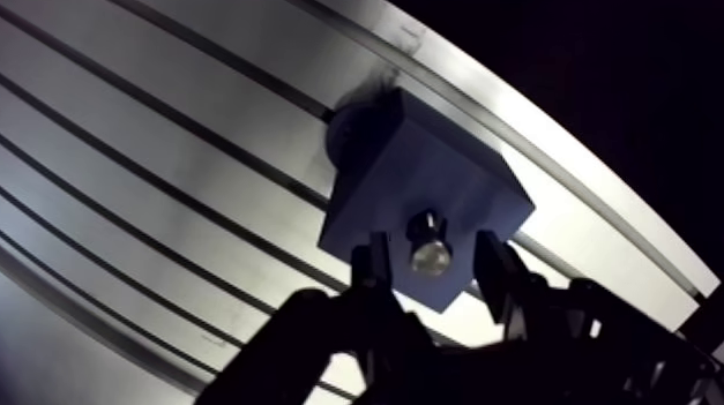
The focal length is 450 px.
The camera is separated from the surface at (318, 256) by 29.5 cm.
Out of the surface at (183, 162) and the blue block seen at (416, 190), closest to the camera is the blue block seen at (416, 190).
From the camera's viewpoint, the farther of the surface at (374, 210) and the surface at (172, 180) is the surface at (172, 180).
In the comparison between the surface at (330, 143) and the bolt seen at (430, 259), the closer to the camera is the bolt seen at (430, 259).
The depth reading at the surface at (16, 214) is 29.8 cm.
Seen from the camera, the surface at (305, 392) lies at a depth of 11.2 cm.
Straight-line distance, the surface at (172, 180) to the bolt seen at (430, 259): 18.6 cm.
